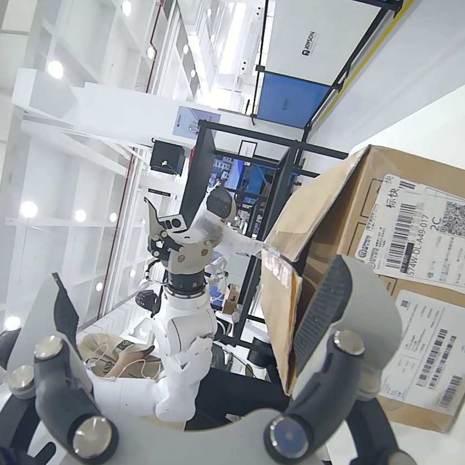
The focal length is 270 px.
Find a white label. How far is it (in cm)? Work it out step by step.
Pixel: (426, 234)
Edges: (423, 283), (453, 196)
Size in pixels = √((453 − 423)² + (283 − 196)²) = 92 px
Real size ≈ 7.8 cm
Distance = focal length × real size / size in pixels = 270 × 7.8 / 92 = 22.9 cm
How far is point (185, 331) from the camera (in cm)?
41.4
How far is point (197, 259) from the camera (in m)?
0.369
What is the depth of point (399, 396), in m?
0.226
